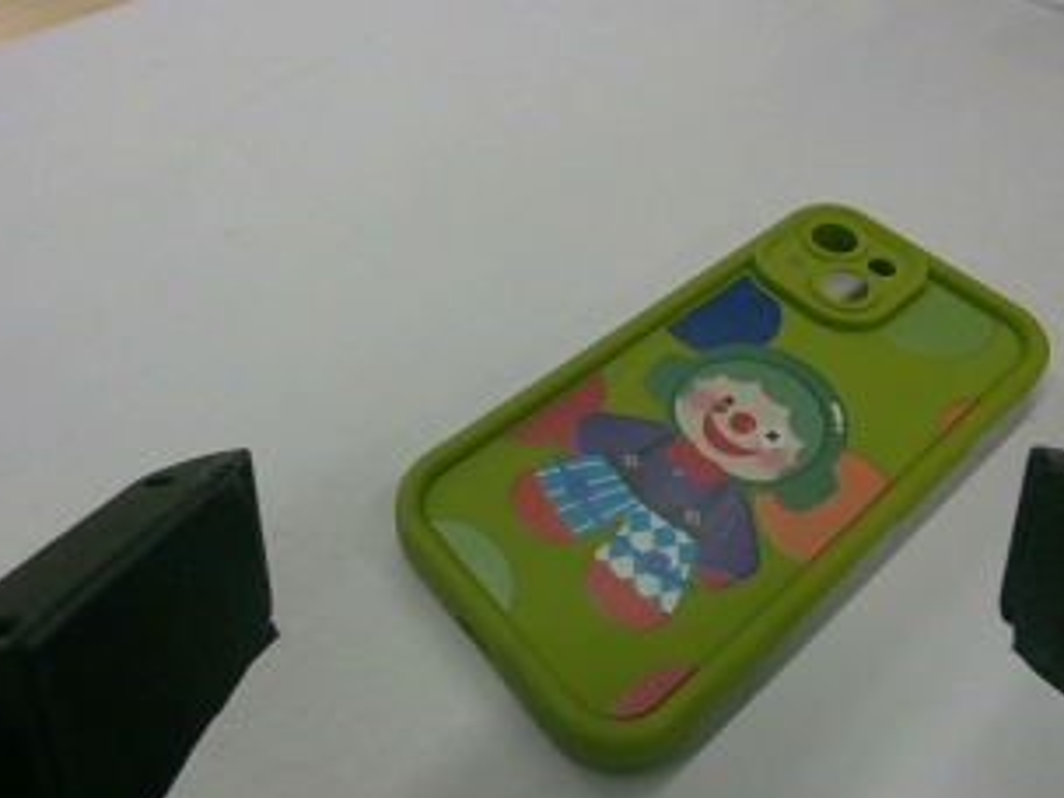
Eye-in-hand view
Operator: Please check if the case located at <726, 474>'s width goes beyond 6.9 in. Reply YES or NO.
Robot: NO
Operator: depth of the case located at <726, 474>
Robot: 16.6 cm
